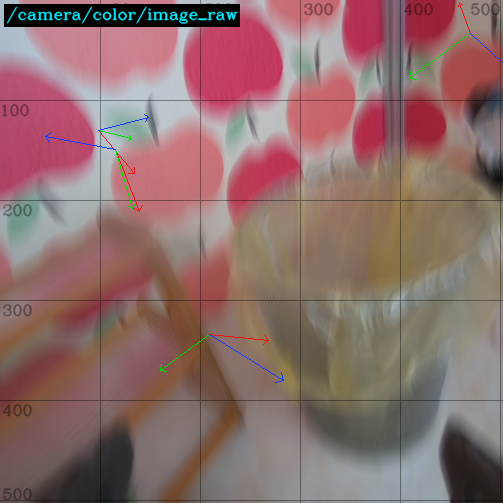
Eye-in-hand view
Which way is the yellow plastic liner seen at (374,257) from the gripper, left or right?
Right
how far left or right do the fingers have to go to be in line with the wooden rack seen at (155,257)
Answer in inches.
Left: 4.7 inches
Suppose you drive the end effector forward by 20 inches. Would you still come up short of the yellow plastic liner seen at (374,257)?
No
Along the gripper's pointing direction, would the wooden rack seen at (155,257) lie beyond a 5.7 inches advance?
Yes
